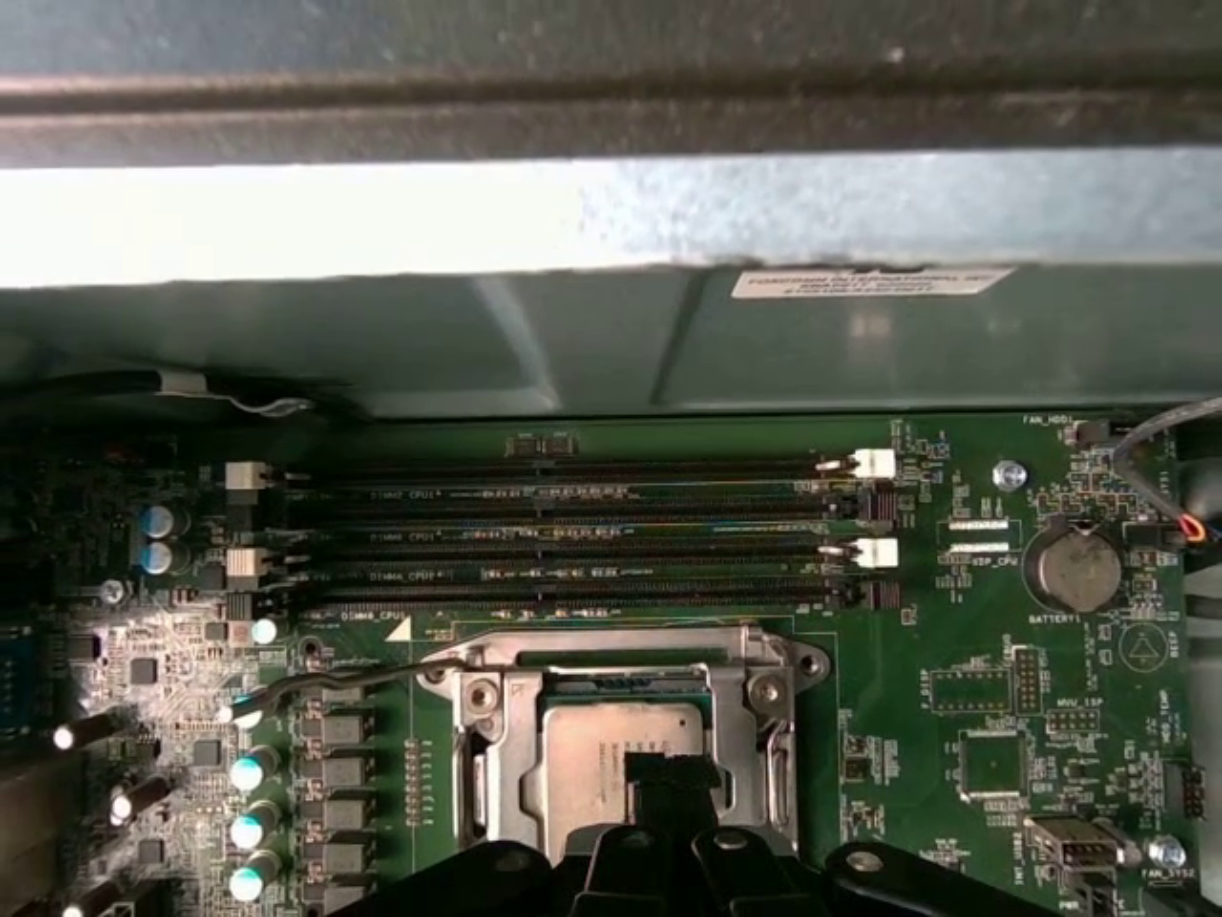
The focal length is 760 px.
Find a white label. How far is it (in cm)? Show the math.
Pixel: (875, 285)
Opposite edges: (735, 284), (999, 279)
Apparent size = √((999 - 735)² + (284 - 279)²) = 264 px
Real size ≈ 3.0 cm
Distance from the camera = focal length × real size / apparent size = 760 × 3.0 / 264 = 8.6 cm
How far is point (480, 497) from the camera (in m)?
0.191
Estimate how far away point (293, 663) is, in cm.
19.0
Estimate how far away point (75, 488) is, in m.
0.193
